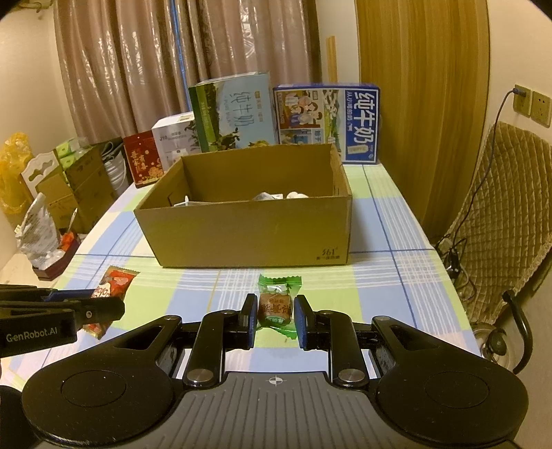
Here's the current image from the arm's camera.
Seen from the camera, the point at (x=229, y=230) lies at a depth of 37.8 centimetres.
Between the point at (x=419, y=207) and the point at (x=280, y=115), the nearer to the camera turns out to be the point at (x=280, y=115).
The point at (x=319, y=108) has a depth from the camera of 61.3 centimetres.
In the depth comparison of the point at (x=348, y=55) and the point at (x=287, y=301), the closer one is the point at (x=287, y=301).
Taking depth into account, the point at (x=122, y=158) and the point at (x=319, y=108) are 144.8 centimetres apart.
The photo places the point at (x=122, y=158) at a depth of 145.9 centimetres.
